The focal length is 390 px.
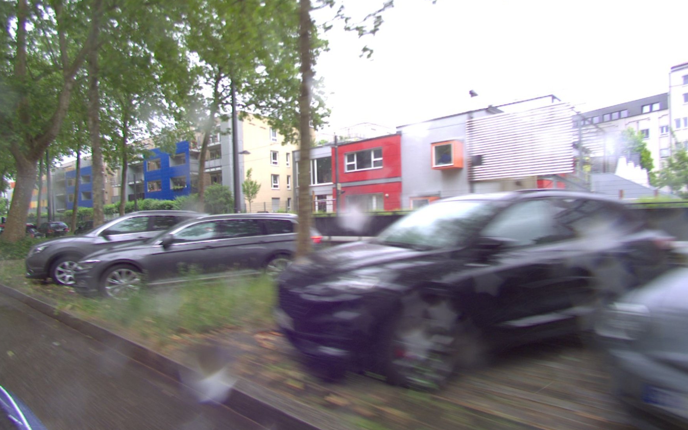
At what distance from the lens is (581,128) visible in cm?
2810

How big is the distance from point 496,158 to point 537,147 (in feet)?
7.95

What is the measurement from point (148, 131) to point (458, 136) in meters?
25.0

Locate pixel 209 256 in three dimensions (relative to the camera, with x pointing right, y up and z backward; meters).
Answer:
(-2.44, -0.73, -6.94)

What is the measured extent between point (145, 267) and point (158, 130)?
89.2ft

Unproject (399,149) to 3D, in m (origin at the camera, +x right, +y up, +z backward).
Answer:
(4.12, 4.84, -29.71)

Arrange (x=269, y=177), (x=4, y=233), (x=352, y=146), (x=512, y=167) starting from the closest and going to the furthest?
1. (x=4, y=233)
2. (x=512, y=167)
3. (x=352, y=146)
4. (x=269, y=177)

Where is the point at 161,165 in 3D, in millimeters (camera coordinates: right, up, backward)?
(-23707, 6268, -49526)

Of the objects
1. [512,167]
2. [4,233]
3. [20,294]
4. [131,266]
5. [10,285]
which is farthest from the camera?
[512,167]

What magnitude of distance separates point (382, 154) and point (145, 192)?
37.3 meters

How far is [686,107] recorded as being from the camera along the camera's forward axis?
209 feet

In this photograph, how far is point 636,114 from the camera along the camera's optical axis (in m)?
69.8

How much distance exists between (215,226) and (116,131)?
1084 inches

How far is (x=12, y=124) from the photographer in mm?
17227

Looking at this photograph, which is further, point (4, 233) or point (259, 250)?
point (4, 233)

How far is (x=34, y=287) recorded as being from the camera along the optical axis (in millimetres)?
7077

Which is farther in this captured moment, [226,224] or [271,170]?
[271,170]

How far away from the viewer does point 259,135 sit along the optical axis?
44.8 metres

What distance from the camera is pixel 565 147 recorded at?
74.2 ft

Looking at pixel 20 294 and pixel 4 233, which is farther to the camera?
pixel 4 233

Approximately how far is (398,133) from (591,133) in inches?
798

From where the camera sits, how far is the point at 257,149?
146 feet

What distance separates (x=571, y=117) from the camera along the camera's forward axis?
22.5 meters
